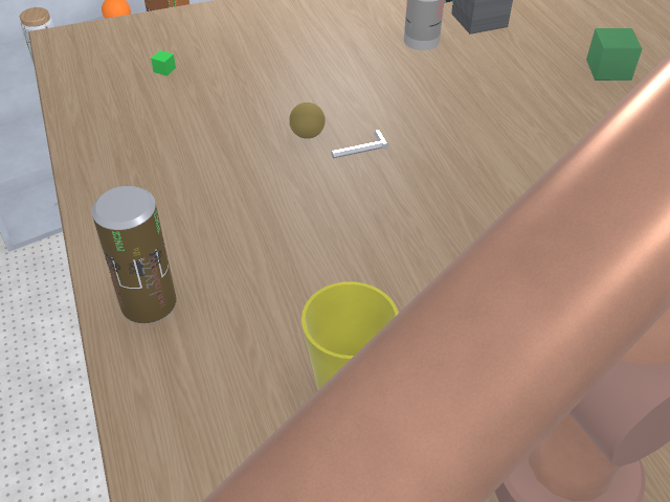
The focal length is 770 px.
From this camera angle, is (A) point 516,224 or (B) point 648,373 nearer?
(A) point 516,224

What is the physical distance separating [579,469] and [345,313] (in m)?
0.226

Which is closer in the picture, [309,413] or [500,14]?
[309,413]

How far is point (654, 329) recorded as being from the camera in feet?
1.449

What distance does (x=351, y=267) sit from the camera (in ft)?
2.565

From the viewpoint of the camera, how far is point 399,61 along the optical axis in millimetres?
1043

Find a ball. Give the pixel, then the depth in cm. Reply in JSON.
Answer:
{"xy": [307, 120], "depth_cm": 89.4}

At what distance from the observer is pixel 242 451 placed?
638mm

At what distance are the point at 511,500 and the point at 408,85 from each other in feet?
1.923

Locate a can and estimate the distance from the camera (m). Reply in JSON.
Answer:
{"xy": [135, 253], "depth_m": 0.656}

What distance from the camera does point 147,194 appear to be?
65.7cm

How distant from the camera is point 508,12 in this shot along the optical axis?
108.7 centimetres

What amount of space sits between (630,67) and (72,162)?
27.97 inches

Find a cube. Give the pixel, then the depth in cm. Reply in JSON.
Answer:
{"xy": [163, 63], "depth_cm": 100.0}

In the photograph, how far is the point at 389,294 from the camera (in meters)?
0.757

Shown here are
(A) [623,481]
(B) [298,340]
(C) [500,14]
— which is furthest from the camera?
(C) [500,14]

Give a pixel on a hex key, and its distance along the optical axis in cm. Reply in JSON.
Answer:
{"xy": [362, 147], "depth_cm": 90.3}

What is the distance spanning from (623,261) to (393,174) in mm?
637

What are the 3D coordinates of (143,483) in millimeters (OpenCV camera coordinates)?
(-153, 187, 618)

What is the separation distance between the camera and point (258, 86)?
39.36 inches

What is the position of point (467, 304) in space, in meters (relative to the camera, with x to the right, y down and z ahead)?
(0.043, 0.018, 0.252)
